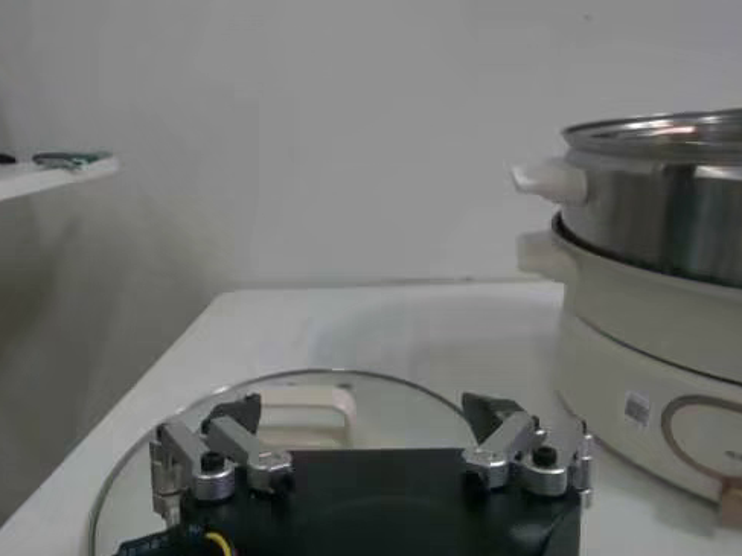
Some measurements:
What length does the handle near (x=550, y=180) have? I need it in mm.

46mm

